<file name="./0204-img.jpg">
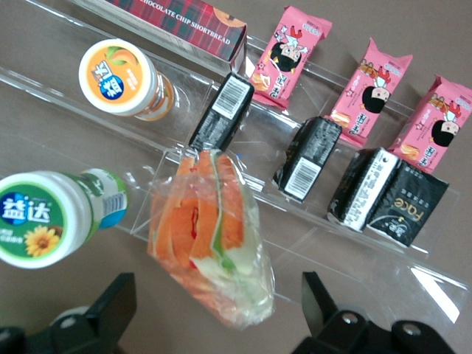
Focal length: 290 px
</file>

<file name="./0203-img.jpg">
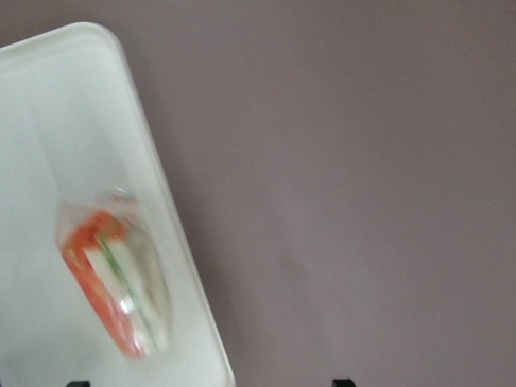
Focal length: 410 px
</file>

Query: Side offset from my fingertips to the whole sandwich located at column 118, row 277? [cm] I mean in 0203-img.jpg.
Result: Left 8.2 centimeters
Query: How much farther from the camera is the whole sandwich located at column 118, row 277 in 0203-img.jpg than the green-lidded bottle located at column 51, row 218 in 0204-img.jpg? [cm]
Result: 14.3 centimeters
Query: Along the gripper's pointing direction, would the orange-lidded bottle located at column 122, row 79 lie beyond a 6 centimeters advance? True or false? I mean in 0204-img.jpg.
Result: True
